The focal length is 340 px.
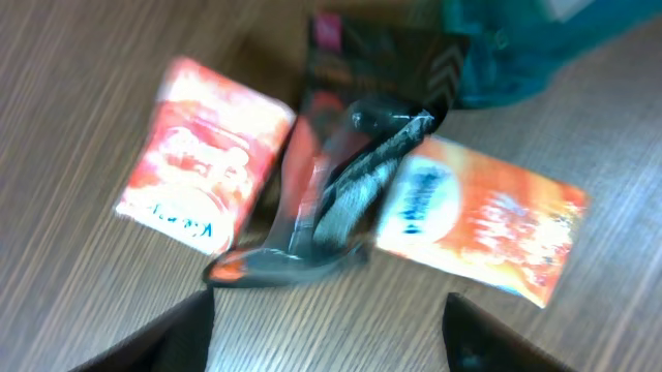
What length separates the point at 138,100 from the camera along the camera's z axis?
0.576 ft

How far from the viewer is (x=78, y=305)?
0.18 metres

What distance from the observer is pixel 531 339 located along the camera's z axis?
16.1cm

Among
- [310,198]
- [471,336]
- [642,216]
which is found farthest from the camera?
[642,216]

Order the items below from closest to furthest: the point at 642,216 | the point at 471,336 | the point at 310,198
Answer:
the point at 471,336, the point at 310,198, the point at 642,216

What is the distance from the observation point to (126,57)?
176 millimetres

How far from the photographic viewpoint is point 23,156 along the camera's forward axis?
7.06 inches

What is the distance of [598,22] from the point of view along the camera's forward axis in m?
0.09

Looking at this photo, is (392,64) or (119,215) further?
(119,215)

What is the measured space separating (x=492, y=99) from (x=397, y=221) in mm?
70

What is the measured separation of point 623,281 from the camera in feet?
0.52

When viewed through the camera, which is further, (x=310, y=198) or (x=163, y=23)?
(x=163, y=23)

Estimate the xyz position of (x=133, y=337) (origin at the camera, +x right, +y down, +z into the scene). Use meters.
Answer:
(-0.039, 0.030, 0.066)

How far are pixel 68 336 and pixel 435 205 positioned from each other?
0.20 metres

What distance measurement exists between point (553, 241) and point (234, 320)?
0.498ft

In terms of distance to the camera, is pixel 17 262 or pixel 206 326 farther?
pixel 17 262

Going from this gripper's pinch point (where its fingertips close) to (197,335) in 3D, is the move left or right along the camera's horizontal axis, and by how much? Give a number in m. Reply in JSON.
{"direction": "left", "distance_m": 0.032}

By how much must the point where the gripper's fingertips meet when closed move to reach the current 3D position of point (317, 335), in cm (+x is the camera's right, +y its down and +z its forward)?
(-0.5, 4.0, 7.3)

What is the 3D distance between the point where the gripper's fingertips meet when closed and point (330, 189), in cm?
4.7

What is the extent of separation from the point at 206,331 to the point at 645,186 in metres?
0.20

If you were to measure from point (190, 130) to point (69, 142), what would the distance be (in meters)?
0.09

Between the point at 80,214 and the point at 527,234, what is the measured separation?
0.22 meters

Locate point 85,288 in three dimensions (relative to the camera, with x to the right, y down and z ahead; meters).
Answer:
(-0.128, 0.055, 0.176)

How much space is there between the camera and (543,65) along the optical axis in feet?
0.38

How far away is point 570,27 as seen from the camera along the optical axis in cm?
9.0

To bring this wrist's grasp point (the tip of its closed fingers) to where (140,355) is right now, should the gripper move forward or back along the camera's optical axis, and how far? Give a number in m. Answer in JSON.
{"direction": "back", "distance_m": 0.035}

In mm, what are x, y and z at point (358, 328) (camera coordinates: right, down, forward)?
(15, 71, 166)
